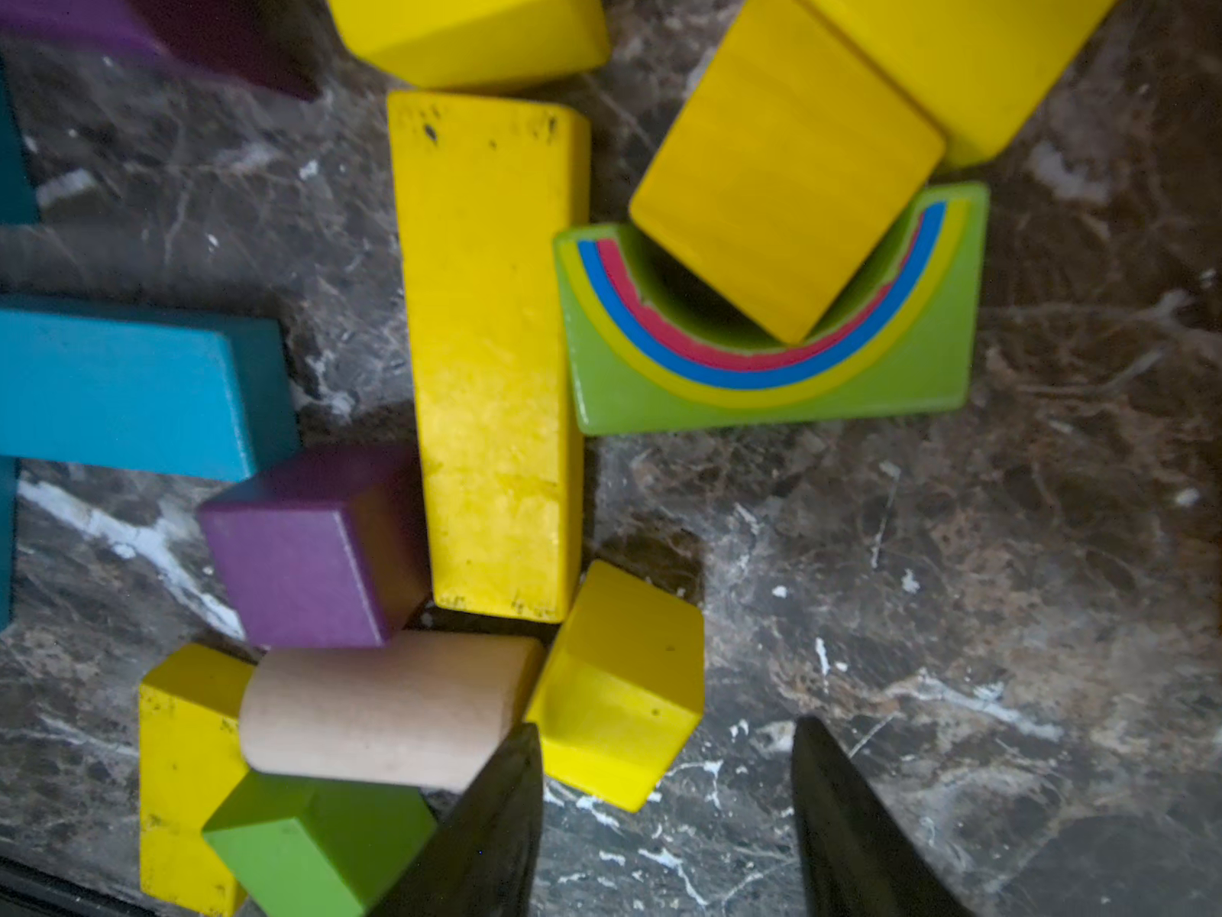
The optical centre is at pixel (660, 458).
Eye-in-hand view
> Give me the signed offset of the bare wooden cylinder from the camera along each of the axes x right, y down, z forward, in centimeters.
(-5.5, 5.2, 10.9)
